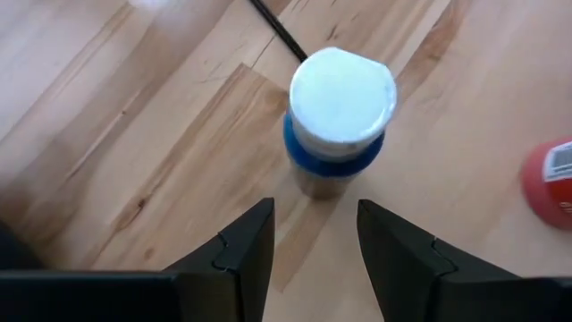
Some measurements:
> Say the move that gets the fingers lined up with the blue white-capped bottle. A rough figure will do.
You point straight at the blue white-capped bottle after moving 1 cm right and 5 cm up.
